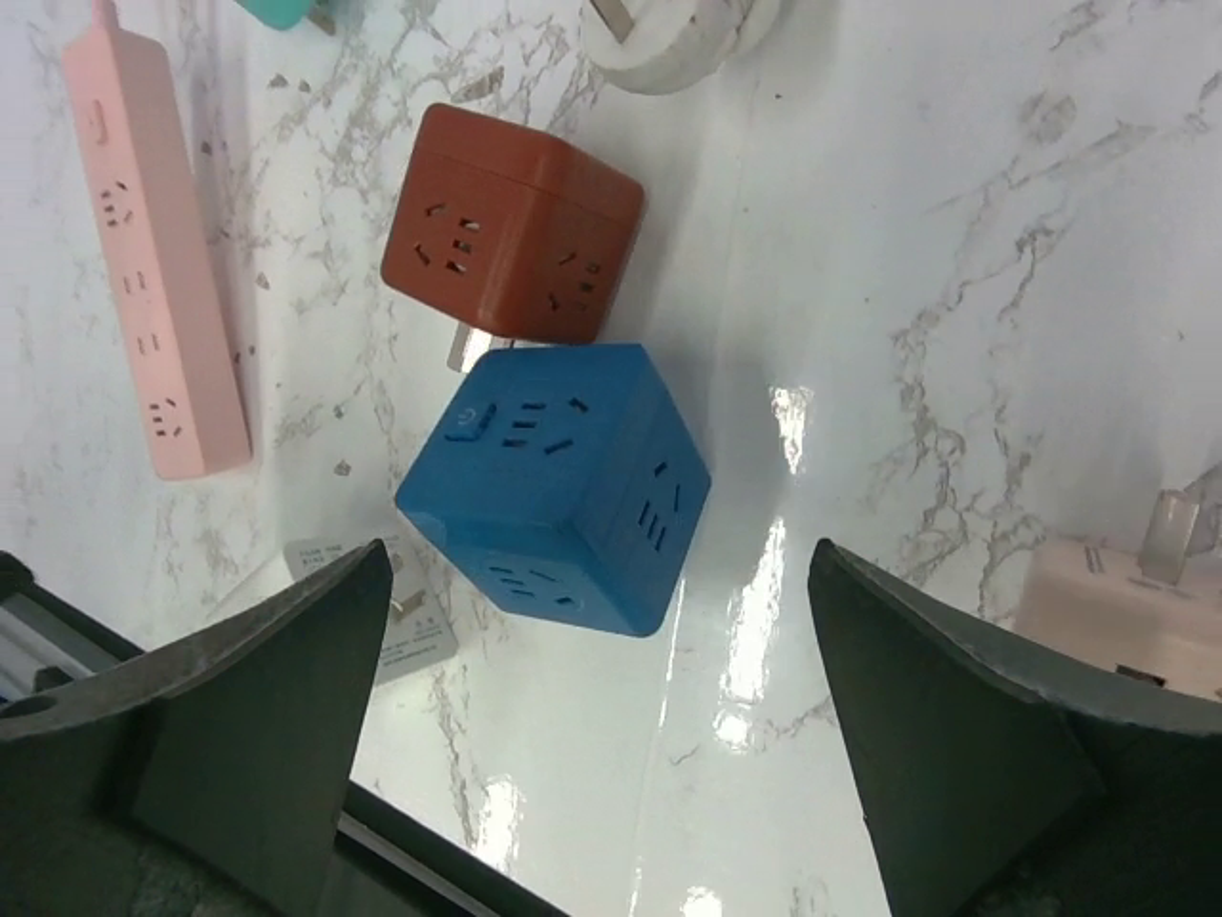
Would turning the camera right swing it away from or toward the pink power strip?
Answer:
away from
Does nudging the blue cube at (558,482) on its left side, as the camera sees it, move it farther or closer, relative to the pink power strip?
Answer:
farther
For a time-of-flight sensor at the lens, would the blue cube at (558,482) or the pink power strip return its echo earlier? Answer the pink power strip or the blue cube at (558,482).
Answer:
the blue cube
